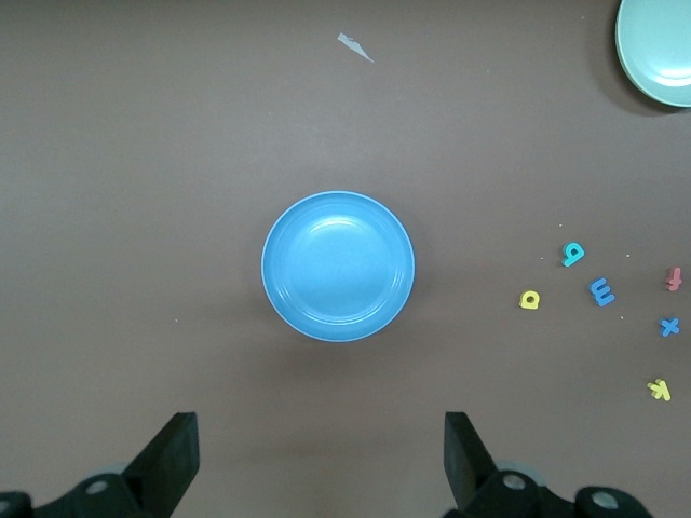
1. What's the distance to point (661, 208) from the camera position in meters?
Estimated at 0.568 m.
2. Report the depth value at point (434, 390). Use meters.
The depth is 0.593 m.
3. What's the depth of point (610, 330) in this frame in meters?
It's roughly 0.590 m from the lens.
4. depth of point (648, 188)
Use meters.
The camera is 0.563 m from point (648, 188).
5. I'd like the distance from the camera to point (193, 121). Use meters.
That's 0.532 m.
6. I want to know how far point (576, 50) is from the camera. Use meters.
About 0.535 m from the camera.
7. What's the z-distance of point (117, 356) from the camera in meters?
It's 0.571 m away.
